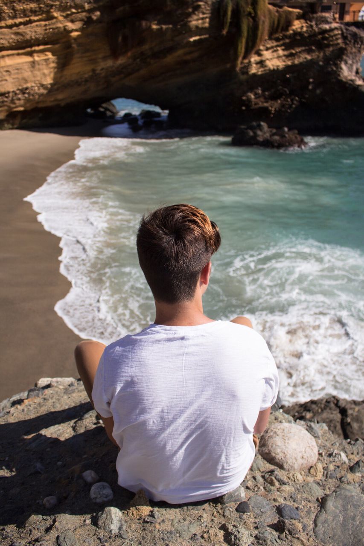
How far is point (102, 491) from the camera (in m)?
2.111
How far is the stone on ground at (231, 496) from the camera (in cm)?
210.9
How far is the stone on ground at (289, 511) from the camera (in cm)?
216.0
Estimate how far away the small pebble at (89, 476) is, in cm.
225.0
